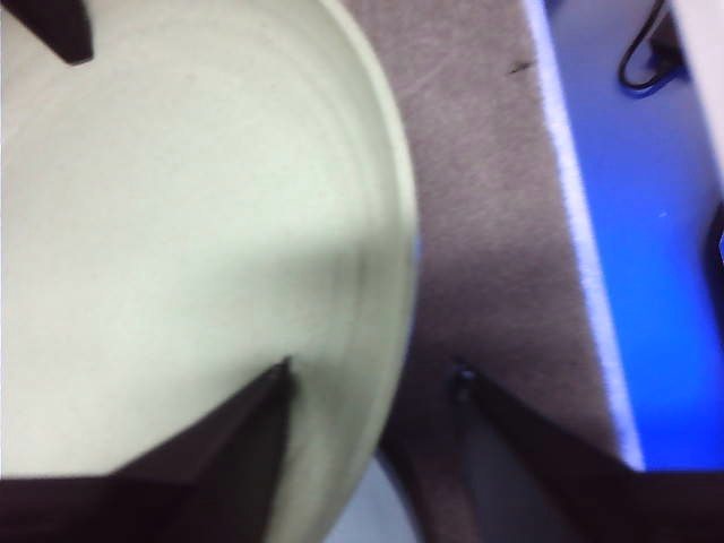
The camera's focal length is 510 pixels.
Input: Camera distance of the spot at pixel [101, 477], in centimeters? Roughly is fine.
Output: 6
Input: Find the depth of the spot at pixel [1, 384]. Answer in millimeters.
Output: 157
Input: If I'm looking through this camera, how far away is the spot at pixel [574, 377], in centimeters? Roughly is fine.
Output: 20
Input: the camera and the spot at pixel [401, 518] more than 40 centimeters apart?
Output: No
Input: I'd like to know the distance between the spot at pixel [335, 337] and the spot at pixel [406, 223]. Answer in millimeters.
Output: 42
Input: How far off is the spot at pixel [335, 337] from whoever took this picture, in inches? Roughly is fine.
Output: 5
